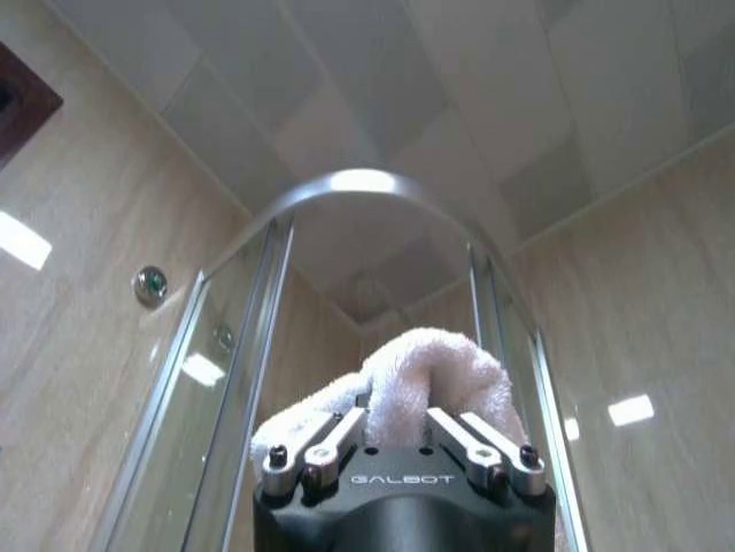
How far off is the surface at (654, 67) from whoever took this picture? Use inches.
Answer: 42.7
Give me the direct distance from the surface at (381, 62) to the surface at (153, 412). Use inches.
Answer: 39.4
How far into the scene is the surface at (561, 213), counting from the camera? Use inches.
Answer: 53.9
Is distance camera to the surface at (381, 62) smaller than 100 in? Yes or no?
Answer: Yes
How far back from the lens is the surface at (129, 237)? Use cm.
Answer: 111.8
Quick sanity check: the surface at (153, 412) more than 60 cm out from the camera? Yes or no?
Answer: Yes
